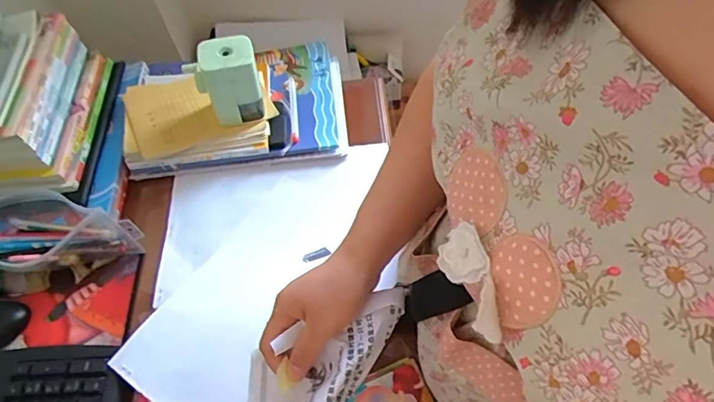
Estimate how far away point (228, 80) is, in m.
0.598
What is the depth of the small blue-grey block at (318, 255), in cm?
56.7
